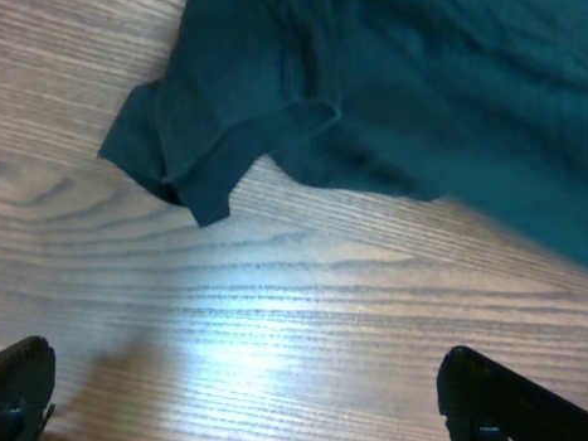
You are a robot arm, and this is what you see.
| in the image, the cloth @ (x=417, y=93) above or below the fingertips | above |
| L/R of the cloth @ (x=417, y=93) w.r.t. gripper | right |
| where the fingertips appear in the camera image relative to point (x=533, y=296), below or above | below |
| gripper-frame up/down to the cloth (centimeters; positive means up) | +3.4 |
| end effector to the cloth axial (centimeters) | 16.0 |
